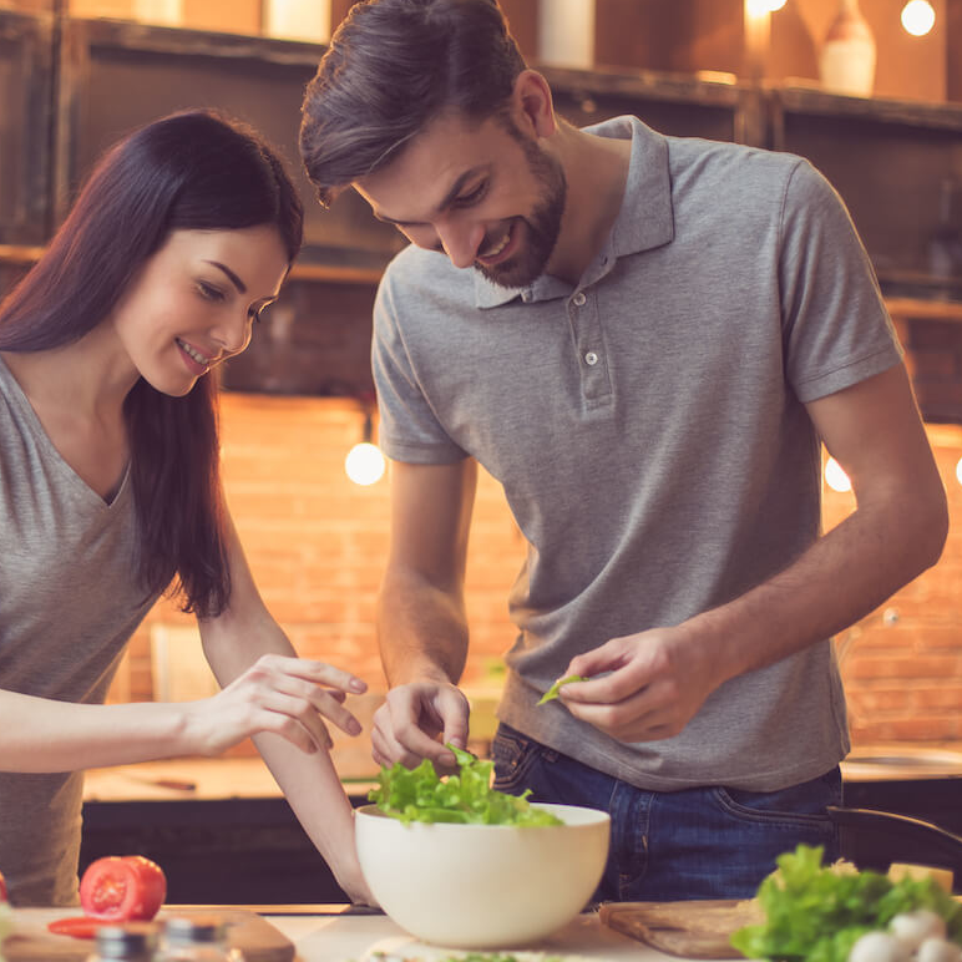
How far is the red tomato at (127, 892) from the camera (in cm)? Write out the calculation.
Edge pixels: (79, 888), (166, 888)
Actual span ≈ 7.0 cm
Span in pixels = 166 − 79 = 87 px
Focal length ≈ 1450 px
Depth = focal length × actual span / span in pixels = 1450 × 7.0 / 87 = 116.7 cm
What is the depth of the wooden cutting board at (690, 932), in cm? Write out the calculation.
Edge pixels: (600, 920), (762, 916)
Actual span ≈ 13.4 cm
Span in pixels = √((762 − 600)² + (920 − 916)²) = 162 px
Depth = focal length × actual span / span in pixels = 1450 × 13.4 / 162 = 119.9 cm
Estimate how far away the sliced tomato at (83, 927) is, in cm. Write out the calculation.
Edge pixels: (47, 925), (112, 921)
Actual span ≈ 5.1 cm
Span in pixels = √((112 − 47)² + (925 − 921)²) = 65 px
Depth = focal length × actual span / span in pixels = 1450 × 5.1 / 65 = 113.8 cm
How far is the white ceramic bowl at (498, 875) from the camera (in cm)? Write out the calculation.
Edge pixels: (358, 859), (607, 858)
Actual span ≈ 19.1 cm
Span in pixels = √((607 − 358)² + (859 − 858)²) = 249 px
Depth = focal length × actual span / span in pixels = 1450 × 19.1 / 249 = 111.2 cm
